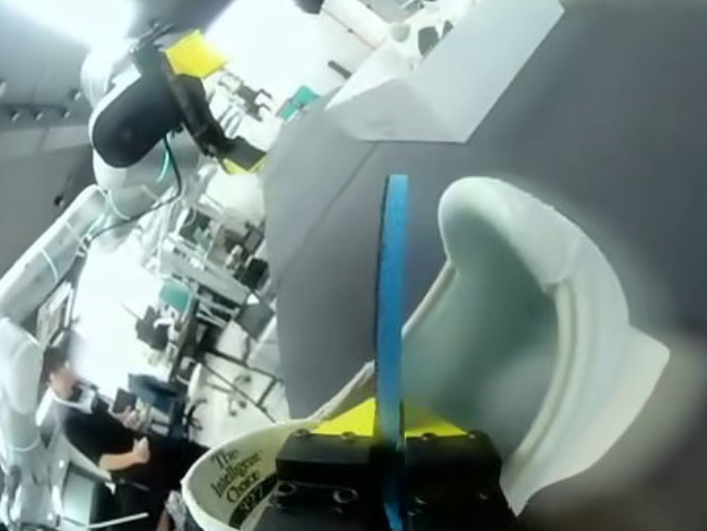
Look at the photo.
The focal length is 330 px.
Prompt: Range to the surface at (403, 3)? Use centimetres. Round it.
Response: 364 cm

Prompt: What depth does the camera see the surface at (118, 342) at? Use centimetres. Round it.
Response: 348 cm

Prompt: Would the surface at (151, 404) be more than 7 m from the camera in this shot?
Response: no

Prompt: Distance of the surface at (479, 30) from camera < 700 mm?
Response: yes

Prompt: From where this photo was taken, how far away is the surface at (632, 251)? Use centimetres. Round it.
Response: 14 cm

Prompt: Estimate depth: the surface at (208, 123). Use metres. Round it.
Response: 0.26 m

